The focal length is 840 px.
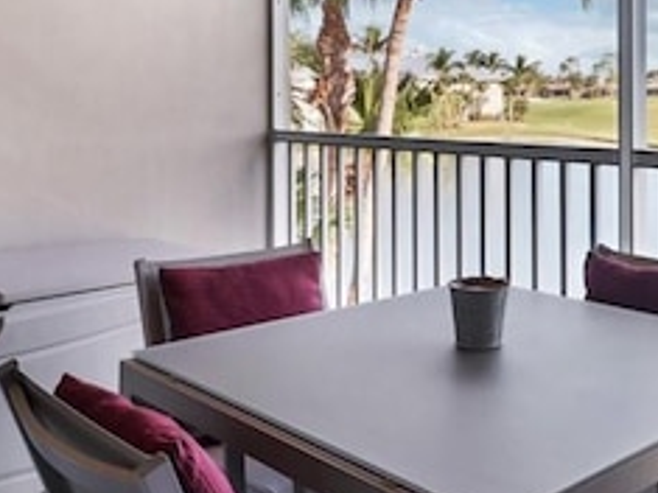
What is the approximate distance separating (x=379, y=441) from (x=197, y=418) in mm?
436

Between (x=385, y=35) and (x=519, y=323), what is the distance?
7.57ft

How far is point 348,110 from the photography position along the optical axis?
417 centimetres

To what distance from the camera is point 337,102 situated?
4.20m

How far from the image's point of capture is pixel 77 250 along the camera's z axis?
3596 mm

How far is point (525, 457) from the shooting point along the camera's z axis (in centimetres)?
128

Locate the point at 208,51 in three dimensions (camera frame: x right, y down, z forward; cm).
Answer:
(-55, -92, 400)

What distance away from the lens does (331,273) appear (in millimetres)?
4157

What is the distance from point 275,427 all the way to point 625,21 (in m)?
1.75

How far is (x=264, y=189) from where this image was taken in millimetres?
4307

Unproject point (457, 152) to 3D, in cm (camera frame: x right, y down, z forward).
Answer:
(50, -36, 316)

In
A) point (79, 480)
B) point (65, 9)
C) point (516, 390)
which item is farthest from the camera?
point (65, 9)

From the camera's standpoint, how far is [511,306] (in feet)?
6.84

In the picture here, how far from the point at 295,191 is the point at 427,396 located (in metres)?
2.79

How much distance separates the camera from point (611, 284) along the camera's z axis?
2.16 metres

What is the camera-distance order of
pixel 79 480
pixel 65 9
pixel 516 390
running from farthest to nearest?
pixel 65 9
pixel 516 390
pixel 79 480

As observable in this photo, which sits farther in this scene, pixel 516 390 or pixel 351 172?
pixel 351 172

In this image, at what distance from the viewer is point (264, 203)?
431cm

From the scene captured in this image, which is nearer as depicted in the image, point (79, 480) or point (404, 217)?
point (79, 480)

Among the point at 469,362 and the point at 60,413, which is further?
the point at 469,362

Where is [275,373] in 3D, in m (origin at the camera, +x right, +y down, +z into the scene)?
(-0.09, 0.23, 1.71)

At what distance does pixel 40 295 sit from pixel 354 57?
1.86m

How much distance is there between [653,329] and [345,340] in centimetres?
69
